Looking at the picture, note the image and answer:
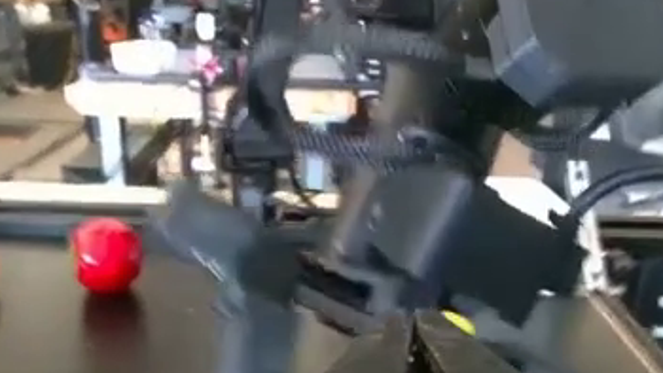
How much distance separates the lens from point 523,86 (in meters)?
0.190

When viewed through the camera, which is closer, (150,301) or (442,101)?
(442,101)

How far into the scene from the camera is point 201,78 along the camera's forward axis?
1.763m

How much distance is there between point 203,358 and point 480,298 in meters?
0.315

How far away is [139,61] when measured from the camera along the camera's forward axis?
190.9cm

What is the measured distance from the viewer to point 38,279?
1.939 feet

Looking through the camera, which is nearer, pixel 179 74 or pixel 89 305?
pixel 89 305

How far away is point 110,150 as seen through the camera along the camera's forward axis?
1.719 meters

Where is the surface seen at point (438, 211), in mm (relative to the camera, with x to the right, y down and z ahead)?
(37, 9, 209)

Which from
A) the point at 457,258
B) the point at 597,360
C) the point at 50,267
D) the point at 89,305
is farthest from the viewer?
the point at 50,267

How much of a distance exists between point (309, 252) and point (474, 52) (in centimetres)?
9.2

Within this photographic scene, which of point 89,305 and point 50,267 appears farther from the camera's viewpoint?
point 50,267

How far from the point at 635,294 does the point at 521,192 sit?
8.16 inches

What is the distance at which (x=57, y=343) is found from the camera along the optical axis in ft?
1.600

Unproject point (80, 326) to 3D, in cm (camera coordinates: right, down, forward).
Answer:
(-20.8, 11.7, 51.1)

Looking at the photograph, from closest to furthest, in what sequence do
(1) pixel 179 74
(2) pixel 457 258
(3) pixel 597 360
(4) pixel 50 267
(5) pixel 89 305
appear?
(2) pixel 457 258 → (3) pixel 597 360 → (5) pixel 89 305 → (4) pixel 50 267 → (1) pixel 179 74

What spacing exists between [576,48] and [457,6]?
4.5cm

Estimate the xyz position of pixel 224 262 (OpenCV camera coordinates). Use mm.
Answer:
(-36, 26, 209)

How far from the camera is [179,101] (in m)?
1.729

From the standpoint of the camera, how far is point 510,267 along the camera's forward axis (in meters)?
0.208

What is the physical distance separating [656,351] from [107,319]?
18.50 inches

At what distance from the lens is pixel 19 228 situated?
694mm

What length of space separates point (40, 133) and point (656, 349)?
4337 millimetres
